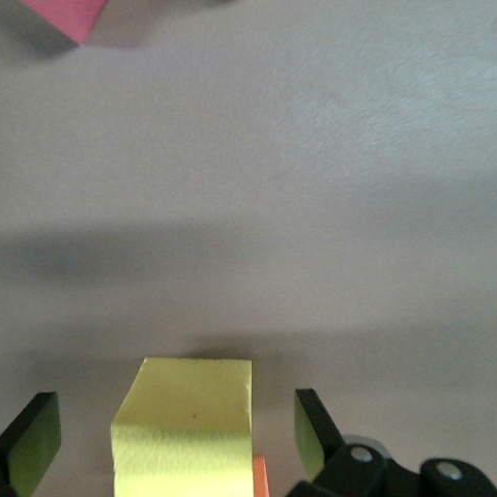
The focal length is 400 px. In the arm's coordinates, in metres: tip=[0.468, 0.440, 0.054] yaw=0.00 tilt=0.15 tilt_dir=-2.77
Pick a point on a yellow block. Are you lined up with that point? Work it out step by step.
Yellow block: at (180, 435)
Going straight down, the gripper lands at: (198, 341)
Gap right in the picture ≈ 0.003 m
Gap up in the picture ≈ -0.012 m
Picture right, in the arm's axes = (cos(yaw), sin(yaw)) = (cos(0.00), sin(0.00)) = (1.000, 0.000)
Picture up, in the arm's axes = (-sin(yaw), cos(yaw)) = (0.000, 1.000)
Move = gap right · picture right + gap up · picture up = 0.003 · (1.000, 0.000) + (-0.012) · (0.000, 1.000) = (0.003, -0.012) m
New position = tip + move = (0.468, 0.440) + (0.003, -0.012) = (0.471, 0.428) m
Distance to move = √(0.003² + (-0.012)²) = 0.012 m
Lined up (within 0.02 m)? 0.012 < 0.02, so yes
